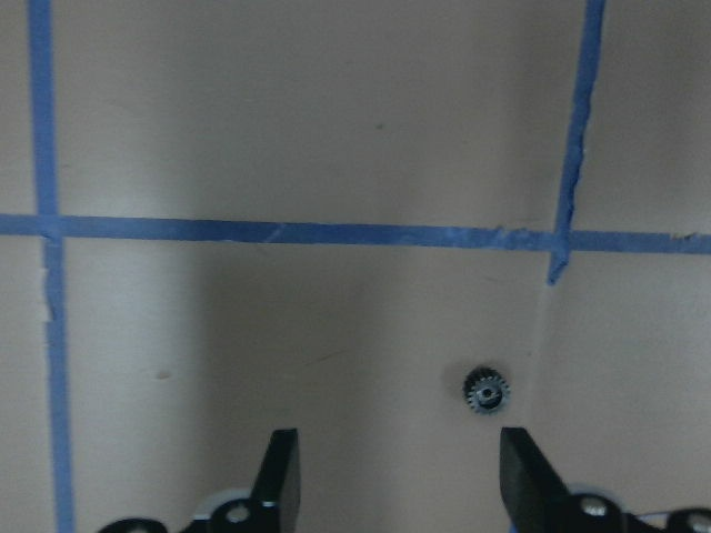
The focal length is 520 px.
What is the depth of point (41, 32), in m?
0.222
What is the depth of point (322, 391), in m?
0.263
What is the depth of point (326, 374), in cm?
26.1
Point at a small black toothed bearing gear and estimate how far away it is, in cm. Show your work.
Pixel: (487, 391)
Edges: (469, 374), (503, 408)
Size in pixels = √((503 - 469)² + (408 - 374)²) = 48 px
True size ≈ 2.4 cm
Depth = focal length × true size / size in pixels = 520 × 2.4 / 48 = 26.0 cm
